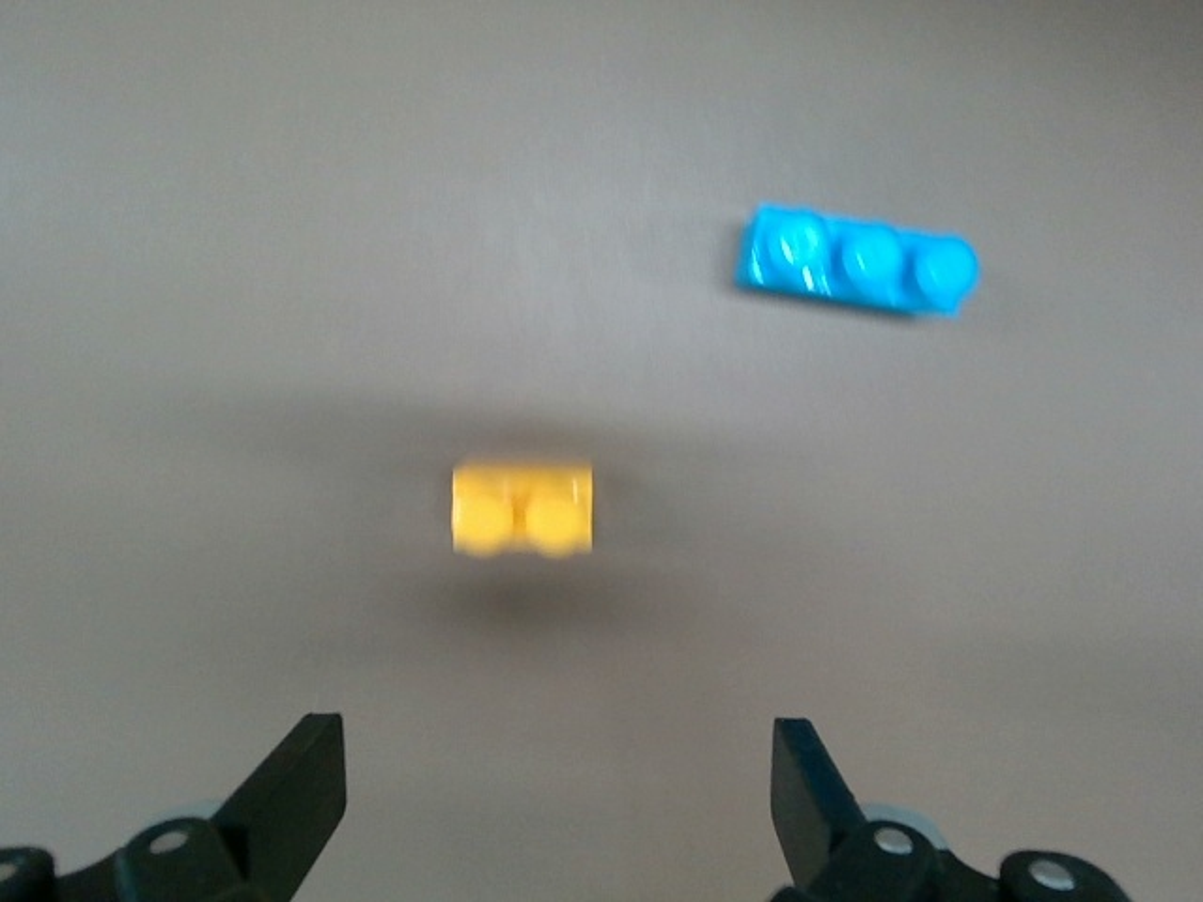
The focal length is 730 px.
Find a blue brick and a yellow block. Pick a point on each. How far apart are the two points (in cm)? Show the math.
Blue brick: pixel (799, 252), depth ≈ 30.1 cm
Yellow block: pixel (508, 506), depth ≈ 31.7 cm
Offset in the image plane ≈ 16.2 cm
Depth offset = 31.7 - 30.1 = 1.6 cm
Straight-line distance = √(offset in the image plane² + depth offset²) = √(16.2² + 1.6²) = 16.3 cm
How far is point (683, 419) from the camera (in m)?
0.367
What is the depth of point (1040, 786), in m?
0.415
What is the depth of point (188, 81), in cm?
32.6
